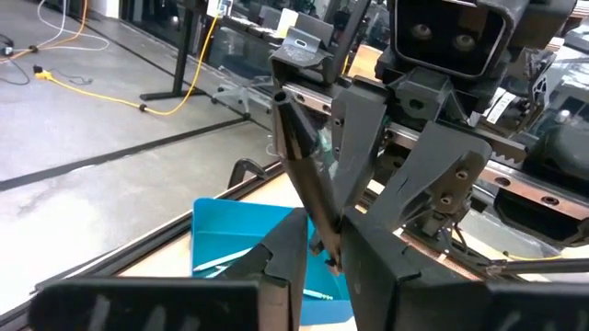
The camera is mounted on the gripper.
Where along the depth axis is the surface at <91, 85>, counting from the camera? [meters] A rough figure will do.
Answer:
2.4
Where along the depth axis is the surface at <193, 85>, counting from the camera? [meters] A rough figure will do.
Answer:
3.1
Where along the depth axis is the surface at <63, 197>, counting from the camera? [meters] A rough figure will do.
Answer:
1.5
